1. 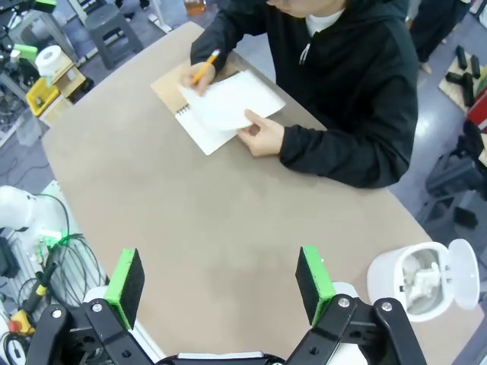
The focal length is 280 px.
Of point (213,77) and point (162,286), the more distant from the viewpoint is point (213,77).
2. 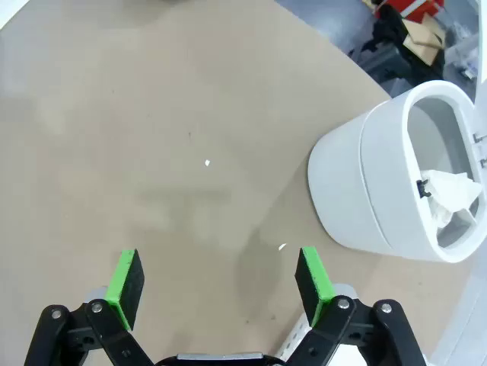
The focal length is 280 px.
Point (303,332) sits 0.238 metres from the camera.
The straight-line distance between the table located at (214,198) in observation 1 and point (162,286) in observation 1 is 0.216 metres.
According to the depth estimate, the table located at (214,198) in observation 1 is 0.580 metres from the camera.
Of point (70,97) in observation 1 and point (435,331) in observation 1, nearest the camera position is point (435,331) in observation 1.
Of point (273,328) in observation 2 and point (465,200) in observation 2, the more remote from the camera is point (273,328) in observation 2.
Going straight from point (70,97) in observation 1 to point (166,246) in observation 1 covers 1.836 metres.
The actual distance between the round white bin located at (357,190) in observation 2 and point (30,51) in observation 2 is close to 0.357 metres.
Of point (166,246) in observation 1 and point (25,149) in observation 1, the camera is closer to point (166,246) in observation 1.
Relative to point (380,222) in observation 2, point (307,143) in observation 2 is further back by 0.093 metres.
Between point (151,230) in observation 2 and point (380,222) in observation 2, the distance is 0.187 metres.
